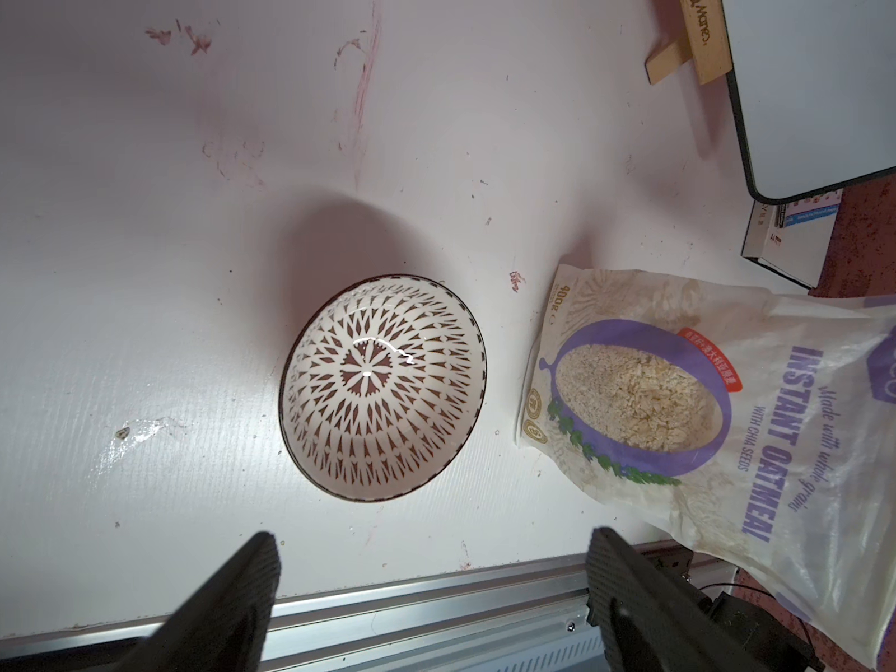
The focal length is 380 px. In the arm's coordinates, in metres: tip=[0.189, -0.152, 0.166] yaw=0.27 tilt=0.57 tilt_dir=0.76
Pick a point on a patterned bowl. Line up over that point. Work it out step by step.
Patterned bowl: pixel (383, 381)
Going straight down, the gripper lands at: (314, 384)
Error right in the image ≈ 0.044 m
Error up in the image ≈ -0.009 m
Image right, in the arm's axes = (cos(yaw), sin(yaw)) = (cos(0.27), sin(0.27)) = (0.964, 0.267)
Image up, in the arm's axes = (-sin(yaw), cos(yaw)) = (-0.267, 0.964)
Move = error right × image right + error up × image up = 0.044 × (0.964, 0.267) + (-0.009) × (-0.267, 0.964) = (0.045, 0.003) m
Target = tip + move = (0.189, -0.152) + (0.045, 0.003) = (0.234, -0.149) m
Length of the move = √(0.045² + 0.003²) = 0.045 m
Lined up already (within 0.02 m)? 0.045 ≥ 0.02, so no
